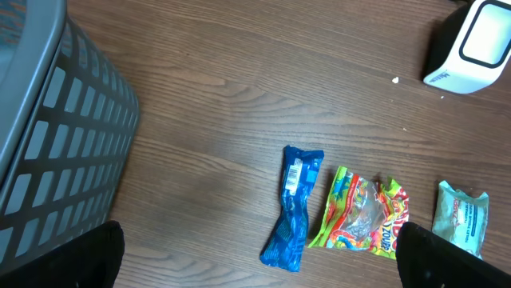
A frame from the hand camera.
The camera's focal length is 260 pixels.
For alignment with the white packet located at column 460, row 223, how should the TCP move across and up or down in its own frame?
Shift 31.3 cm to the right and 20.9 cm down.
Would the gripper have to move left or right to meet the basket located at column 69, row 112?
The answer is left.
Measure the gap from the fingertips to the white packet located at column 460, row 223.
44.1 cm from the fingertips.
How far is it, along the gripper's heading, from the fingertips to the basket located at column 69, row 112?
12.4 cm or so.
